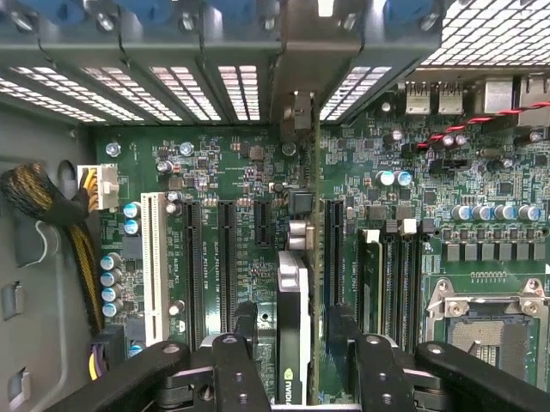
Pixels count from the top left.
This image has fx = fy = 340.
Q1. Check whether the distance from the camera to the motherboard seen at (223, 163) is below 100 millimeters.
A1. No

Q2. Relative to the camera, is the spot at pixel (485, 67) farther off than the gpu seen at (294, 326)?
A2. Yes

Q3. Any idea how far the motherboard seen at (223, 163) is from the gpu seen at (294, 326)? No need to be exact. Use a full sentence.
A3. The actual distance between the motherboard seen at (223, 163) and the gpu seen at (294, 326) is close to 103 millimeters.

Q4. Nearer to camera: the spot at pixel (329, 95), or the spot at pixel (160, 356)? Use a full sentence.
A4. The nearer to the camera, of the spot at pixel (329, 95) and the spot at pixel (160, 356), is the spot at pixel (160, 356).

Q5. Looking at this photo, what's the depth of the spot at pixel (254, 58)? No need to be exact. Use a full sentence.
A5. The spot at pixel (254, 58) appears at a camera distance of 94 millimeters.

